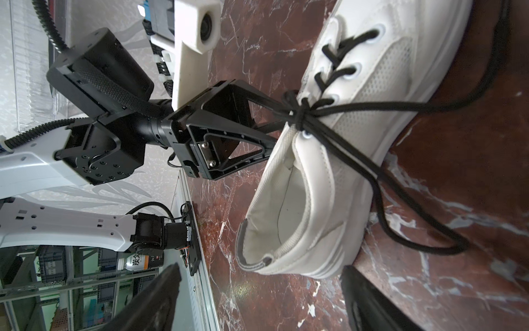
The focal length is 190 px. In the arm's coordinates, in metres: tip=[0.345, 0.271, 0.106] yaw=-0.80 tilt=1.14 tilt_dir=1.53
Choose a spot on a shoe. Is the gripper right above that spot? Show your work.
Shoe: at (300, 233)
Spot straight below the gripper: (315, 261)
Gap right in the picture ≈ 0.007 m (measured parallel to the ground, though from here the point appears left of the landing spot)
Gap up in the picture ≈ 0.017 m
Picture right, in the arm's axes = (cos(yaw), sin(yaw)) = (cos(-0.80), sin(-0.80)) = (0.697, -0.717)
Picture up, in the arm's axes = (-sin(yaw), cos(yaw)) = (0.717, 0.697)
Move = gap right · picture right + gap up · picture up = 0.007 · (0.697, -0.717) + 0.017 · (0.717, 0.697) = (0.017, 0.007) m
Target = tip + move = (0.345, 0.271) + (0.017, 0.007) = (0.362, 0.278) m
Length of the move = √(0.017² + 0.007²) = 0.018 m
Lined up (within 0.02 m)? 0.018 < 0.02, so yes
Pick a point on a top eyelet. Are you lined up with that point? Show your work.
Top eyelet: at (379, 26)
Spot straight below the gripper: (315, 261)
Gap right in the picture ≈ 0.058 m
Gap up in the picture ≈ 0.119 m
Picture right, in the arm's axes = (cos(yaw), sin(yaw)) = (cos(-0.80), sin(-0.80)) = (0.697, -0.717)
Picture up, in the arm's axes = (-sin(yaw), cos(yaw)) = (0.717, 0.697)
Move = gap right · picture right + gap up · picture up = 0.058 · (0.697, -0.717) + 0.119 · (0.717, 0.697) = (0.126, 0.041) m
Target = tip + move = (0.345, 0.271) + (0.126, 0.041) = (0.471, 0.312) m
Length of the move = √(0.126² + 0.041²) = 0.133 m
Lined up (within 0.02 m)? 0.133 ≥ 0.02, so no
